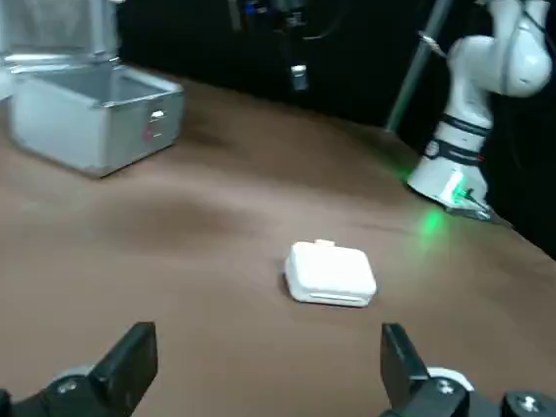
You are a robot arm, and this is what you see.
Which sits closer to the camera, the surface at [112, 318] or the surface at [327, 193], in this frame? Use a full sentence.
The nearer to the camera, of the surface at [112, 318] and the surface at [327, 193], is the surface at [112, 318].
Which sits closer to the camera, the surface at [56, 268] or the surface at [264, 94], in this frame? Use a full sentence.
The nearer to the camera, of the surface at [56, 268] and the surface at [264, 94], is the surface at [56, 268].
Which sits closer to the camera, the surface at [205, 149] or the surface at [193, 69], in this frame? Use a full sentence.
The nearer to the camera, of the surface at [205, 149] and the surface at [193, 69], is the surface at [205, 149].
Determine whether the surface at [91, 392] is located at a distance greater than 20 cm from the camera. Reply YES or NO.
NO.
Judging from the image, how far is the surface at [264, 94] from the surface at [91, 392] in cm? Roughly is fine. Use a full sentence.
The Euclidean distance from the surface at [264, 94] to the surface at [91, 392] measures 145 cm.
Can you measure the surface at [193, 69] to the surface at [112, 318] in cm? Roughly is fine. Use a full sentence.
A straight line from the surface at [193, 69] to the surface at [112, 318] would be 121 cm long.
